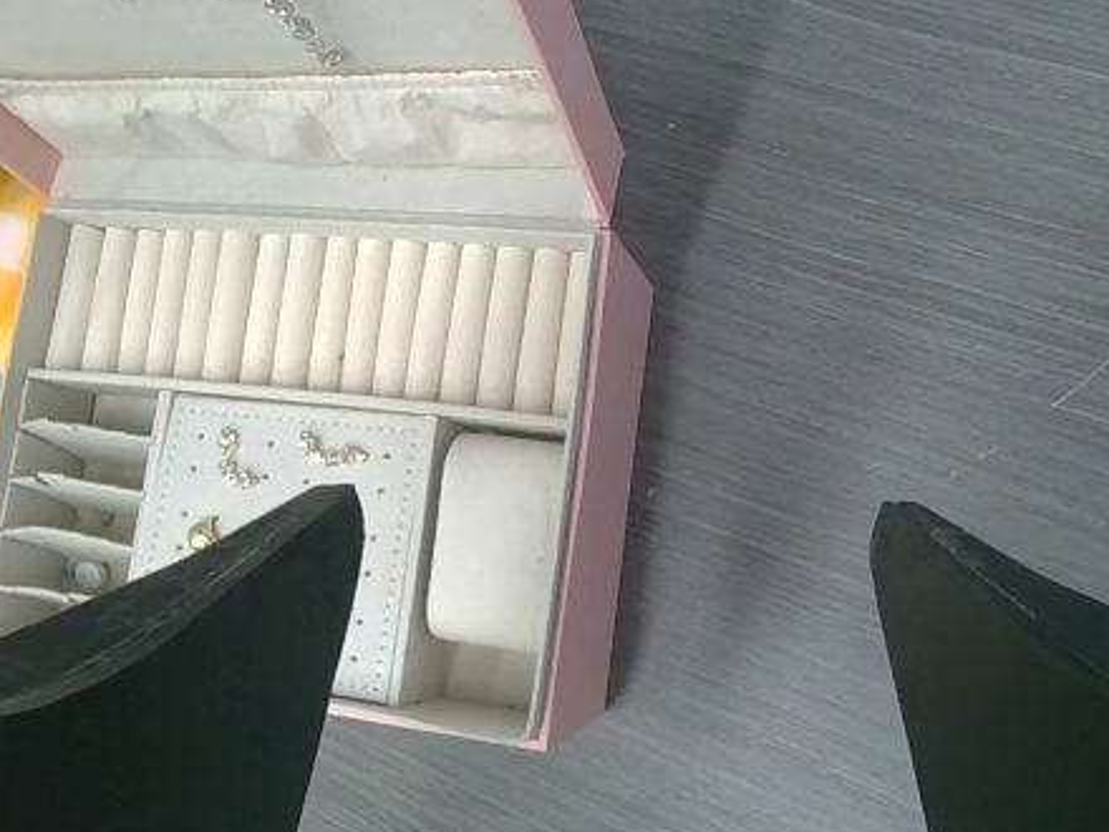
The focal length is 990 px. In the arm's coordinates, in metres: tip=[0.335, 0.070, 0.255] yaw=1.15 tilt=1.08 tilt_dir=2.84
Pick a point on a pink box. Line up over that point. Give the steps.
Pink box: pixel (167, 112)
Spot straight below the gripper: (752, 566)
Error right in the image ≈ -0.182 m
Error up in the image ≈ 0.144 m
Image right, in the arm's axes = (cos(yaw), sin(yaw)) = (cos(1.15), sin(1.15)) = (0.408, 0.913)
Image up, in the arm's axes = (-sin(yaw), cos(yaw)) = (-0.913, 0.408)
Move = error right * image right + error up * image up = -0.182 * (0.408, 0.913) + 0.144 * (-0.913, 0.408) = (-0.206, -0.107) m
Target = tip + move = (0.335, 0.070) + (-0.206, -0.107) = (0.129, -0.037) m
Distance to move = sqrt((-0.206)^2 + (-0.107)^2) = 0.232 m
Lined up before the move (within 0.02 m)? 0.232 >= 0.02, so no
